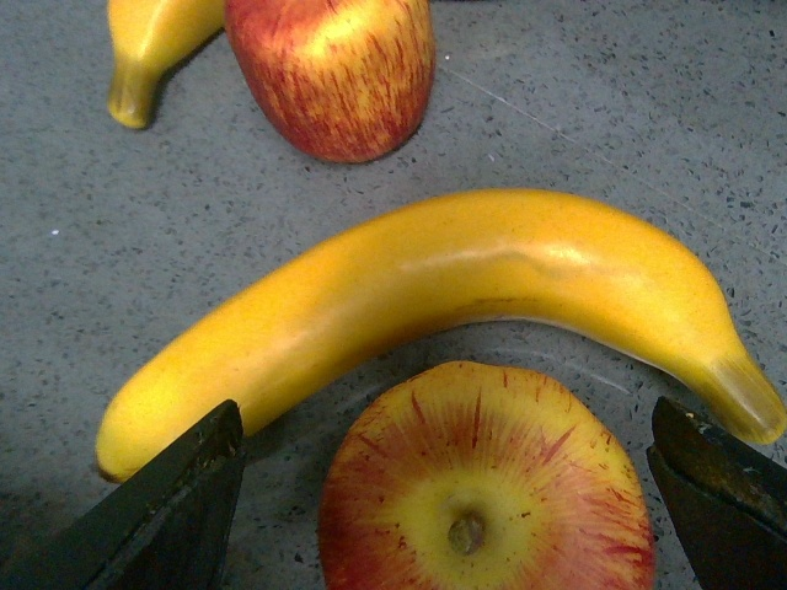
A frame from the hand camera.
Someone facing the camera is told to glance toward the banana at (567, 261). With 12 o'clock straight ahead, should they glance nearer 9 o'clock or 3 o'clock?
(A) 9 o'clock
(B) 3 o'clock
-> (A) 9 o'clock
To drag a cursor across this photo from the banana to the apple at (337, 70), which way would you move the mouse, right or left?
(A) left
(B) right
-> (A) left
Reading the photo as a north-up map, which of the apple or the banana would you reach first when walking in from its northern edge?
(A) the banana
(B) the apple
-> (B) the apple
